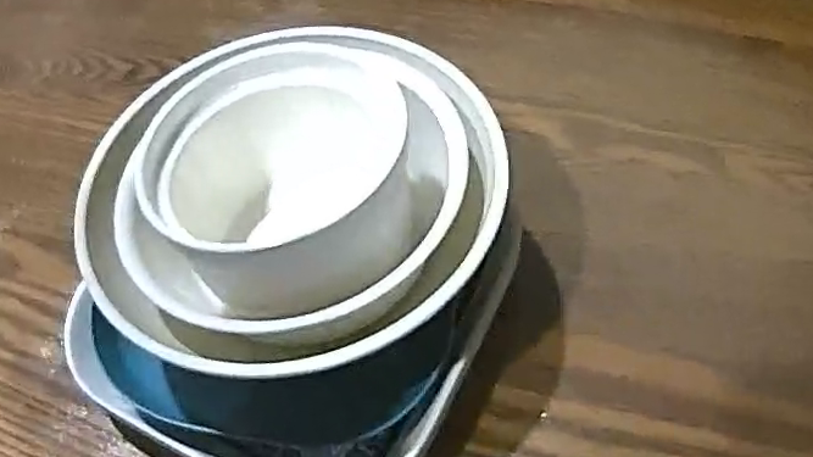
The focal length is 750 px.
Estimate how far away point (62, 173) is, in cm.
33.4
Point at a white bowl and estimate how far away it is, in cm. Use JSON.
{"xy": [205, 352], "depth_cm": 20.6}
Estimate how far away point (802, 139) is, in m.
0.309
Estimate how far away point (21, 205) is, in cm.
32.5
